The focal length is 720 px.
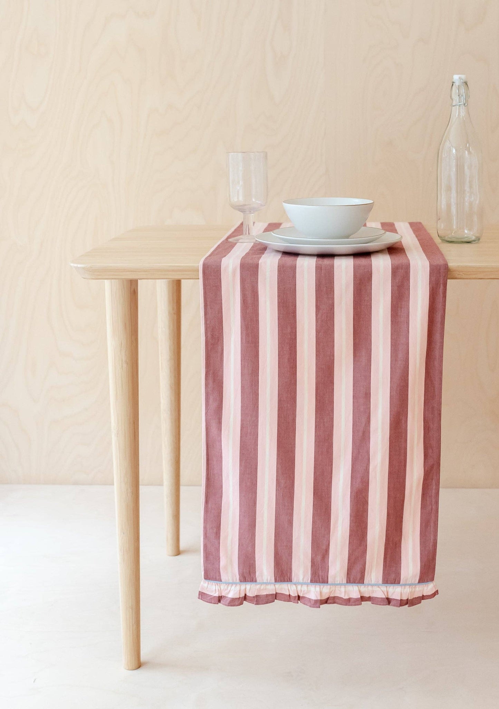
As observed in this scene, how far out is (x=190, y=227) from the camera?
1365 millimetres

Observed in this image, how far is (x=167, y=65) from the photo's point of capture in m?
1.57

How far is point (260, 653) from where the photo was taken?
3.90 ft

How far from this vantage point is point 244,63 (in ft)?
5.11

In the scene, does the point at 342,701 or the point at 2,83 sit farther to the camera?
the point at 2,83

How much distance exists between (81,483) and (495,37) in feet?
4.60

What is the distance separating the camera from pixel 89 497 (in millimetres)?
1752

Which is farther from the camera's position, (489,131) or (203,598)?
(489,131)

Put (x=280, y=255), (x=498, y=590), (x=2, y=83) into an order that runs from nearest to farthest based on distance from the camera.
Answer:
(x=280, y=255)
(x=498, y=590)
(x=2, y=83)

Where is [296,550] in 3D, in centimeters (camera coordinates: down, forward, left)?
(29, 107, -7)

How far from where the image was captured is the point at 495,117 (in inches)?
61.1

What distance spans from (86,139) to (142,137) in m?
0.13

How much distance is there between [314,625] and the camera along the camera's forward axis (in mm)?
1264

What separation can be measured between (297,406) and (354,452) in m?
0.10

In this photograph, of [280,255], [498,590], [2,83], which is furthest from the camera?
[2,83]

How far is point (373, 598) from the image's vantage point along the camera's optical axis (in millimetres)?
1067

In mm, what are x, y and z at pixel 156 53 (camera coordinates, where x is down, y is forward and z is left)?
(-654, 1565, 202)

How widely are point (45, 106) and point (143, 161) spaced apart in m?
0.25

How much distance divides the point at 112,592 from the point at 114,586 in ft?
0.06

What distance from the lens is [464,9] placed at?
4.95 feet

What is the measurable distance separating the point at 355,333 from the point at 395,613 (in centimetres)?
60

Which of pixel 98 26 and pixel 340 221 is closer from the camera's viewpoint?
pixel 340 221

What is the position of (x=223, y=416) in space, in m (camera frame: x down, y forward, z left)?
(0.09, 1.03, 0.04)
